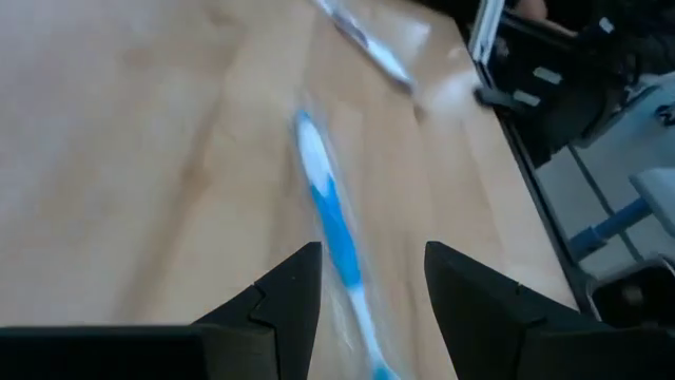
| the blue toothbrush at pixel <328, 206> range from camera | 188 millimeters |
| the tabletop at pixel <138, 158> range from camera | 172 millimeters |
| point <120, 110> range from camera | 188 millimeters |
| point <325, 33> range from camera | 333 millimeters |
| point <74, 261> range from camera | 132 millimeters |
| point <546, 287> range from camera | 209 millimeters |
